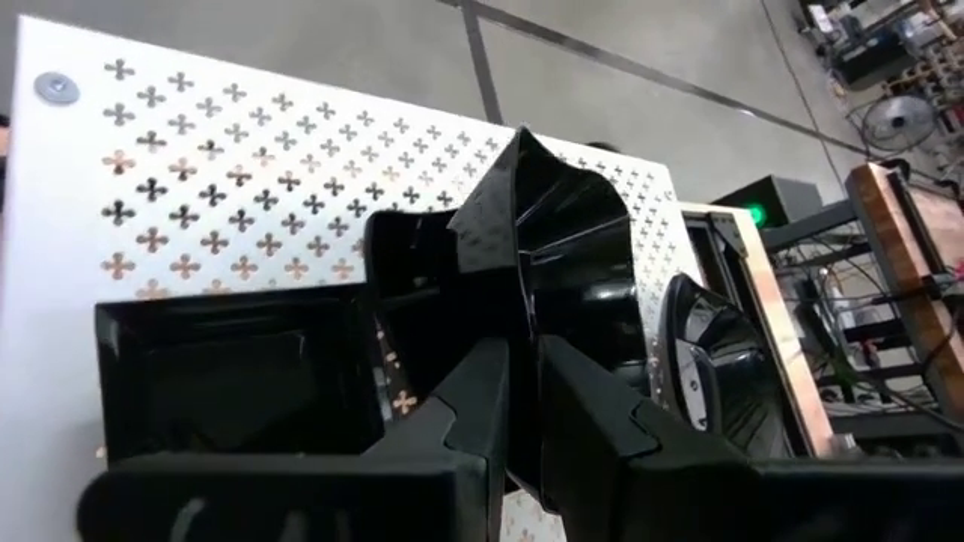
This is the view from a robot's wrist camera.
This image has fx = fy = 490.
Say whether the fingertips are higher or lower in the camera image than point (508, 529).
higher
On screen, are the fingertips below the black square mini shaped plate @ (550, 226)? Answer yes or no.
yes
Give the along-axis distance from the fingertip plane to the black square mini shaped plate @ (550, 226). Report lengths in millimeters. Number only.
25
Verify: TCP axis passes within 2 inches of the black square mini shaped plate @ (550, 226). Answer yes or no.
yes
